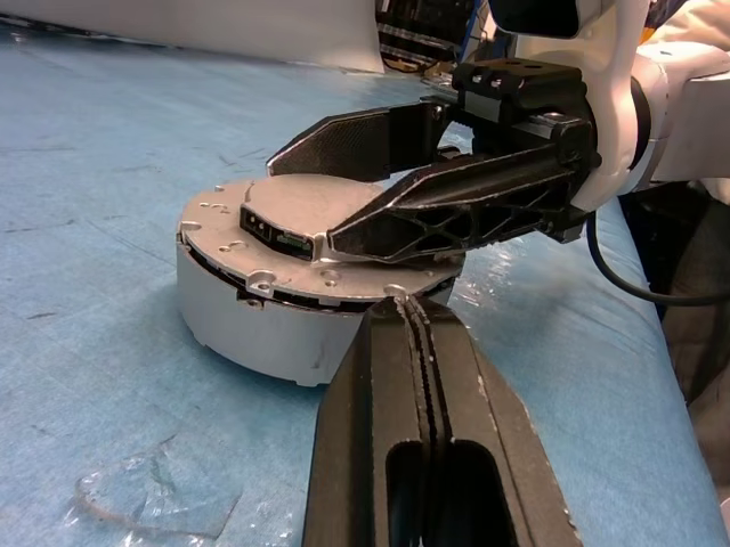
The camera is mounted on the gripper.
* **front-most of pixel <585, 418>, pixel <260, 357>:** pixel <260, 357>
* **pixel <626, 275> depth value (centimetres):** 30
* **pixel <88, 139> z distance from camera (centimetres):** 27
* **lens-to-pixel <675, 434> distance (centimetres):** 16
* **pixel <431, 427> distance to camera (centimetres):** 6
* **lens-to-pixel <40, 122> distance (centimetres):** 27
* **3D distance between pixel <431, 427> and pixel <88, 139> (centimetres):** 29
